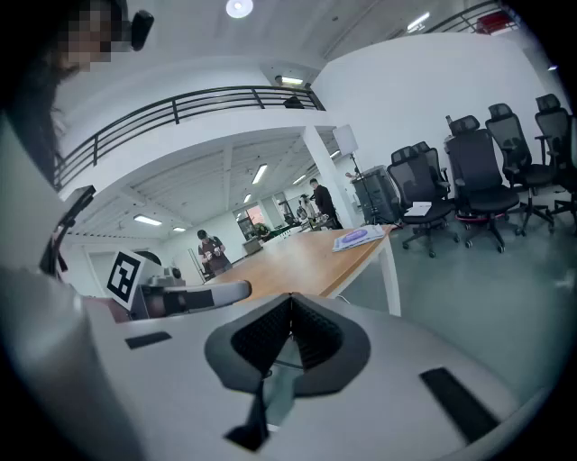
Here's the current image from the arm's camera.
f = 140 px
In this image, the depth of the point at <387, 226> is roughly 0.56 meters.
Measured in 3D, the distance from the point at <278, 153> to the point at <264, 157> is 0.42 meters.
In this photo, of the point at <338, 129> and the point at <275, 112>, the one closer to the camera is the point at <338, 129>.
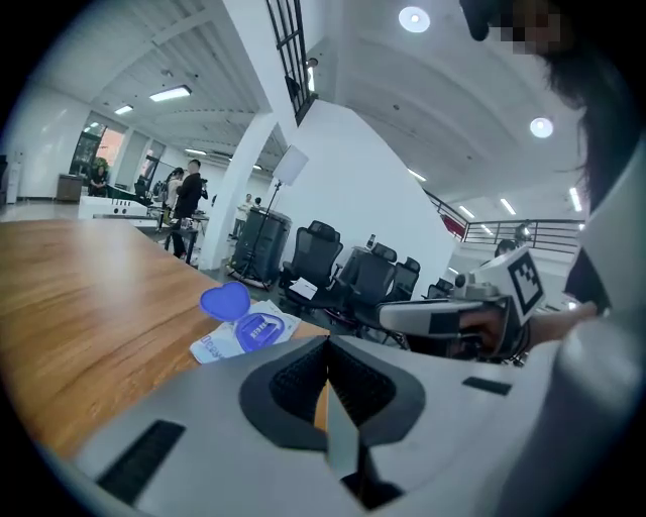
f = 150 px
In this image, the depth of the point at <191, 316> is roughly 0.23 meters.
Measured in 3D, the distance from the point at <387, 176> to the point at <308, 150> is 1.53 meters.
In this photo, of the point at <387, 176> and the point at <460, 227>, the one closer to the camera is the point at <387, 176>.
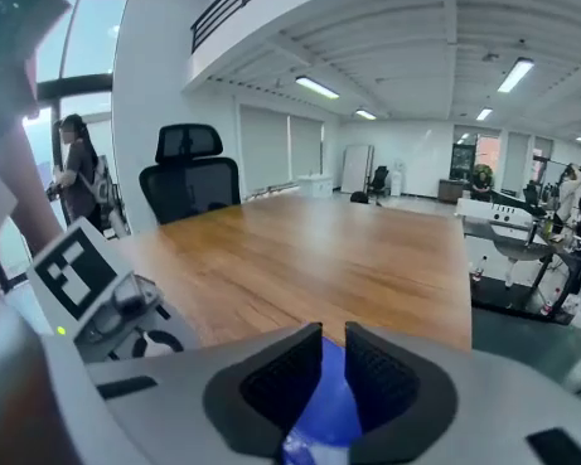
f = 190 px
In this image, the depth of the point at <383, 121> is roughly 5.21 meters.
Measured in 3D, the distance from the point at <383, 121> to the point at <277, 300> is 6.87 meters.
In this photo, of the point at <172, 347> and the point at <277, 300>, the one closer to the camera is the point at <172, 347>.
